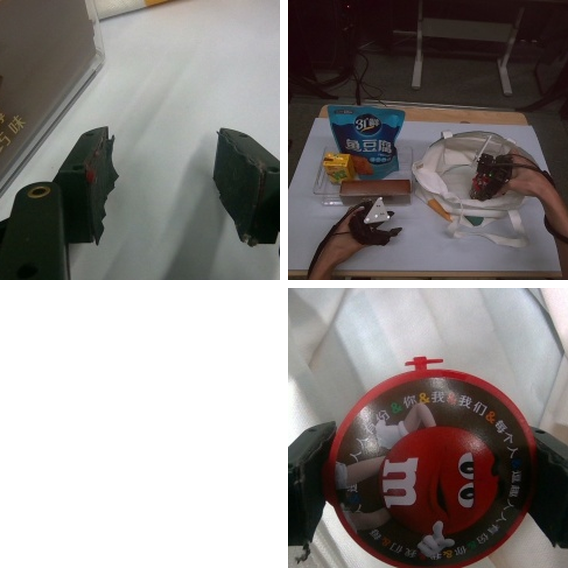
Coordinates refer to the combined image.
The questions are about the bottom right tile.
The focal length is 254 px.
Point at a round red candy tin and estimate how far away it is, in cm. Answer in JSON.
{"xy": [430, 481], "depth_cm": 7.9}
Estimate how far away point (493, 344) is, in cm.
17.2
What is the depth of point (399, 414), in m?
0.08
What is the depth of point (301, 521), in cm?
7.0
